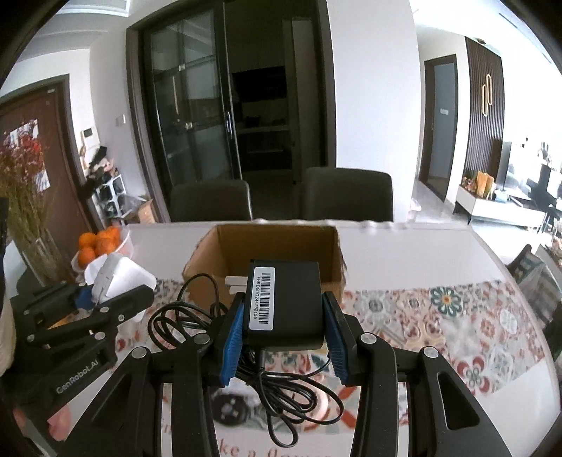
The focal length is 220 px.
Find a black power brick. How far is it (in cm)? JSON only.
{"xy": [284, 304], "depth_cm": 11.0}
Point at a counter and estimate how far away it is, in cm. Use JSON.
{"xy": [404, 253], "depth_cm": 52.9}
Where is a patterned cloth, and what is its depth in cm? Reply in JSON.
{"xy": [456, 327], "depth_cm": 31.9}
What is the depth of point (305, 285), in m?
0.12
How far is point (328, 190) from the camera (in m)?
0.82
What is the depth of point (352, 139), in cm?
126.4
